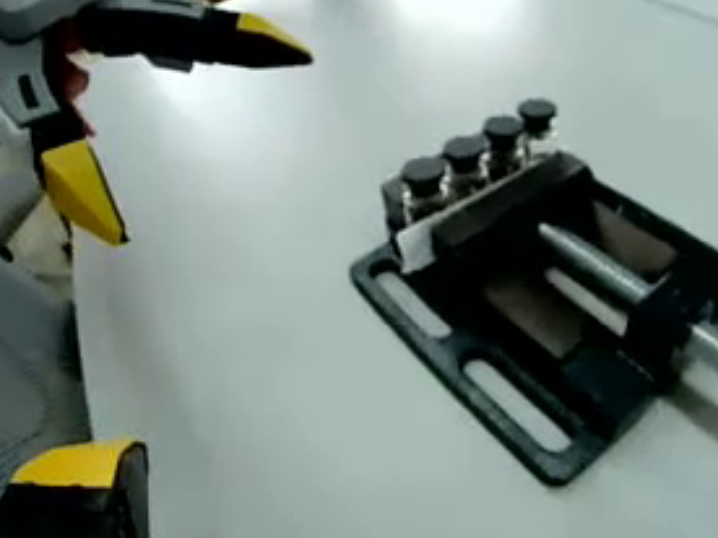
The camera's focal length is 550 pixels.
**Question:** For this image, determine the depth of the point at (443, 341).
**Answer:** 23.9 cm.

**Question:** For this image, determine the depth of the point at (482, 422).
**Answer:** 20.9 cm.

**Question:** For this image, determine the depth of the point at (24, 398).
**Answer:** 27.9 cm.

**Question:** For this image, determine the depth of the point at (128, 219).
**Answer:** 38.6 cm.

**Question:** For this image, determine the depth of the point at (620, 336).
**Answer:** 19.5 cm.

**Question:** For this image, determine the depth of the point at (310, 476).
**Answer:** 21.7 cm.

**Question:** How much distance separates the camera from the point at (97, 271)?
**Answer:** 35.0 cm.

